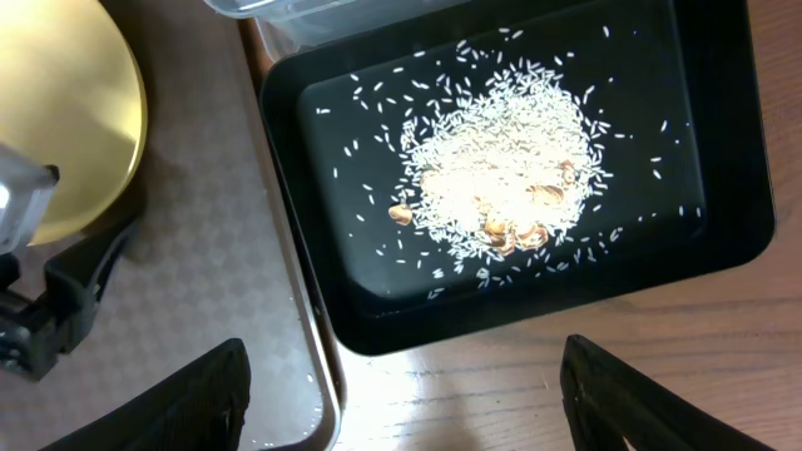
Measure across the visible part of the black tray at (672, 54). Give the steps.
Real size ≈ 27.9 cm
Edges: (289, 212), (757, 95)
Apparent size = √((757 - 289)² + (212 - 95)²) = 482 px
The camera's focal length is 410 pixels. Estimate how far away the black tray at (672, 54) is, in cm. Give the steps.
Depth = focal length · real size / apparent size = 410 · 27.9 / 482 = 23.7 cm
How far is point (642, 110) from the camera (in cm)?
26.4
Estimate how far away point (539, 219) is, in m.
0.276
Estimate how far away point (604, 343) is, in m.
0.296
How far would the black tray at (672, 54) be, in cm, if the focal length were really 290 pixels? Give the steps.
Depth = focal length · real size / apparent size = 290 · 27.9 / 482 = 16.8 cm
